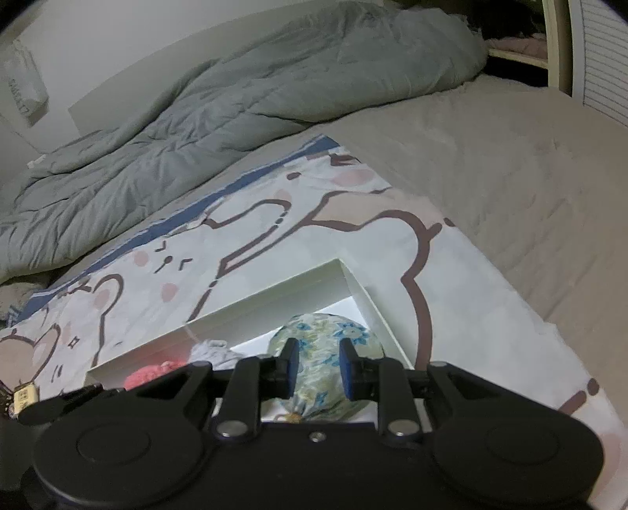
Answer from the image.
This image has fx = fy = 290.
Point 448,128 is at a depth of 0.49 m.
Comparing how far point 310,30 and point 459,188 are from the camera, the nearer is point 459,188.
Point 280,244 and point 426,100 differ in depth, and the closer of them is point 280,244.
